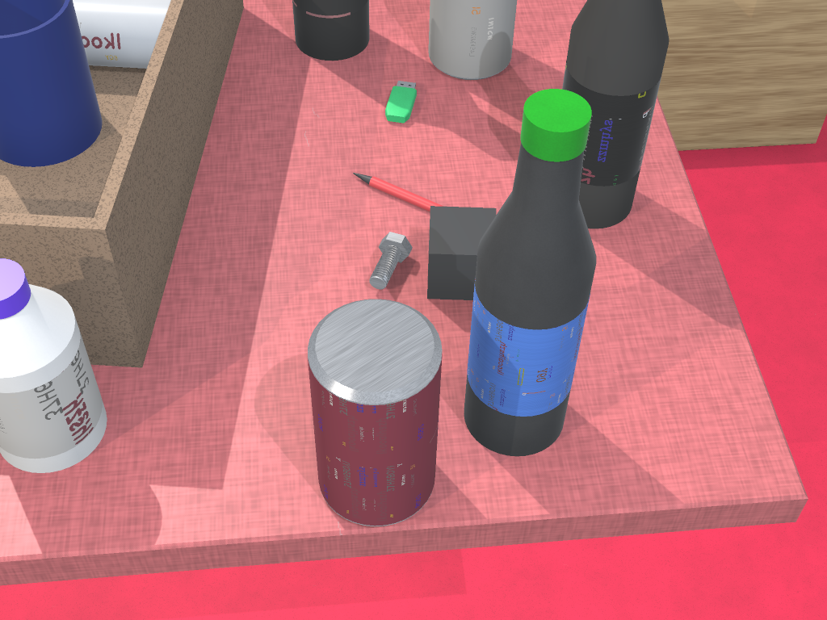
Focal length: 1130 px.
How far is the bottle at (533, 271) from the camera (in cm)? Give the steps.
Real size: about 5.8 cm
Endpoints: (476, 267), (593, 277)
Size in the image = sqrt((593 - 476)^2 + (277 - 267)^2) = 117 px
Depth = focal length * real size / size in the image = 1130 * 5.8 / 117 = 56.0 cm
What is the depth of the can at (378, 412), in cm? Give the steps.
Real size: about 6.3 cm
Endpoints: (312, 412), (438, 412)
Size in the image = 438 - 312 = 126 px
Depth = focal length * real size / size in the image = 1130 * 6.3 / 126 = 56.5 cm
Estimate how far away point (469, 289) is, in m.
0.724
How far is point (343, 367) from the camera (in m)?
0.541
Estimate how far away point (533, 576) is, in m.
1.459
